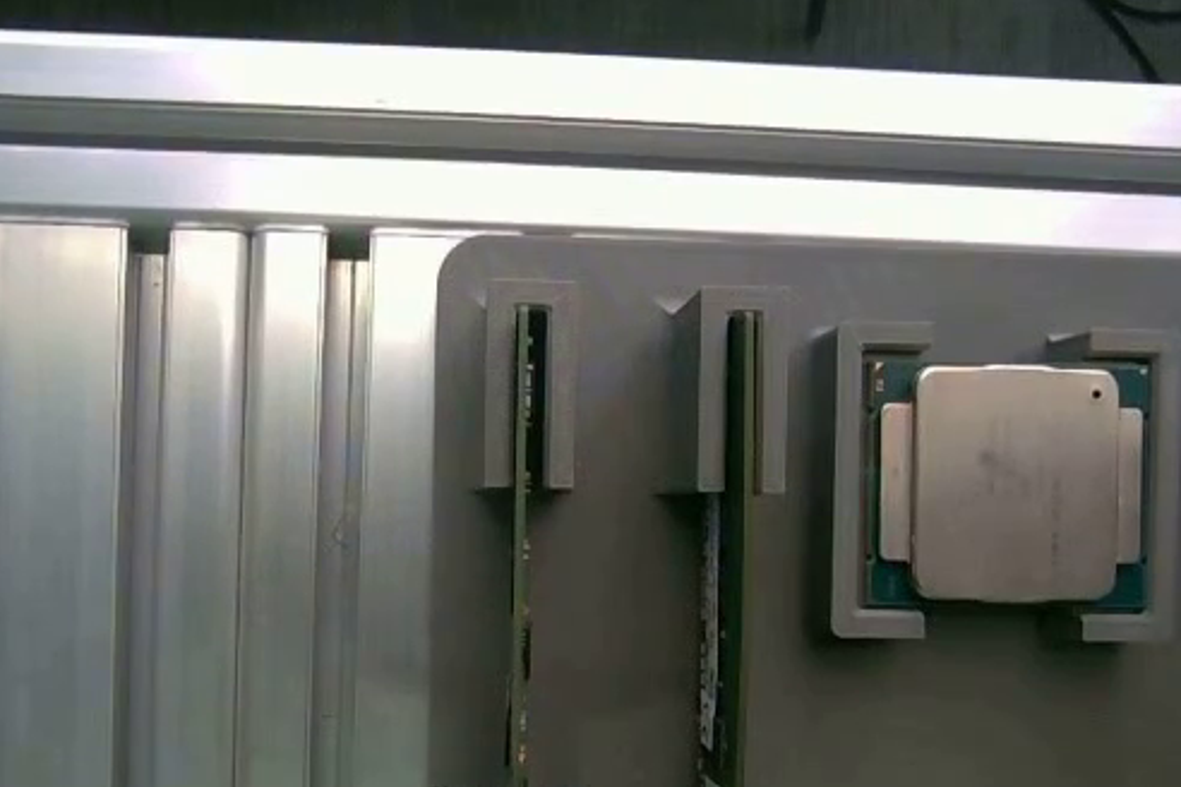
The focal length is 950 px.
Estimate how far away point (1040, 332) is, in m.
0.184
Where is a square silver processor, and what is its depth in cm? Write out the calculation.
Location: (1016, 445)
Opposite edges: (1015, 368), (1015, 601)
Size in pixels = 601 − 368 = 233 px
True size ≈ 4.2 cm
Distance = focal length × true size ÷ size in pixels = 950 × 4.2 ÷ 233 = 17.1 cm
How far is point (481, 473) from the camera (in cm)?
16.9
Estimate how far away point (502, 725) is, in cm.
18.2
